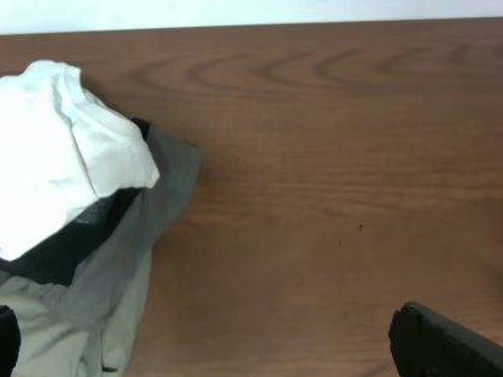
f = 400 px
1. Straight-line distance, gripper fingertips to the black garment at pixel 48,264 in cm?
Estimated at 33.0 centimetres.
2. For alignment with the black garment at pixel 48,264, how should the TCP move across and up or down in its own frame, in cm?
The in-plane displacement from the gripper axis to the black garment at pixel 48,264 amounts to 15.4 centimetres left and 16.6 centimetres down.
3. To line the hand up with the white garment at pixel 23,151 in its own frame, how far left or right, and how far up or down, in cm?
Move the gripper 17.4 centimetres left and 6.5 centimetres down.
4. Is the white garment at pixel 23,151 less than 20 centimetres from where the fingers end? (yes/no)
No
